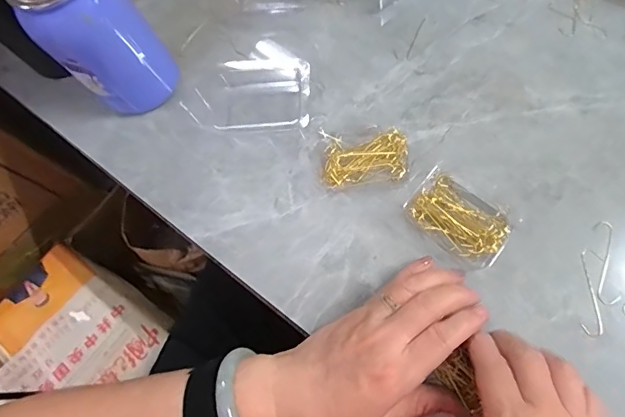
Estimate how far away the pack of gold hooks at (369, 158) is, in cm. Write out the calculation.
Opposite edges: (323, 162), (408, 154)
True size ≈ 7.3 cm
Size in the image = √((408 - 323)² + (162 - 154)²) = 85 px
Focal length ≈ 430 px
Distance from the camera = focal length · true size / size in the image = 430 · 7.3 / 85 = 36.9 cm
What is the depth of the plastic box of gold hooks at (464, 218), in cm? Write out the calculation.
Opposite edges: (416, 190), (502, 250)
True size ≈ 8.2 cm
Size in the image = √((502 - 416)² + (250 - 190)²) = 105 px
Distance from the camera = focal length · true size / size in the image = 430 · 8.2 / 105 = 33.6 cm
